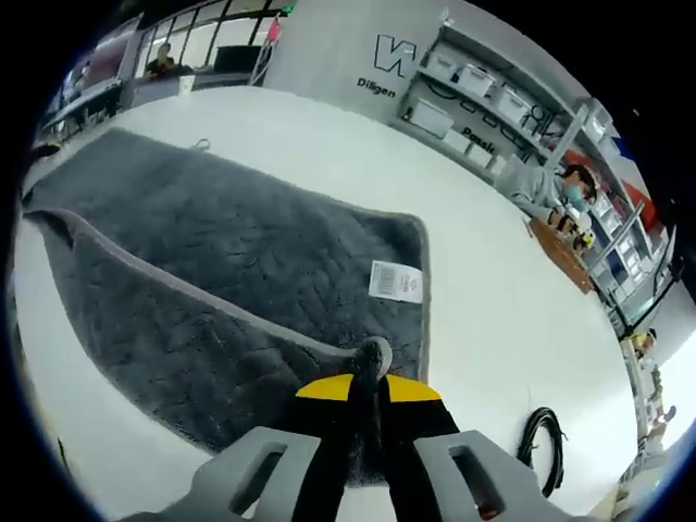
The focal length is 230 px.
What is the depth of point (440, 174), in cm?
58.3
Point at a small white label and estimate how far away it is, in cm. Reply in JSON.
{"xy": [395, 282], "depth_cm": 18.8}
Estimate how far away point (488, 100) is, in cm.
139.3
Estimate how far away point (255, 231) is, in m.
0.178
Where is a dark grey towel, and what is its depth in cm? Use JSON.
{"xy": [211, 277], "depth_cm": 13.5}
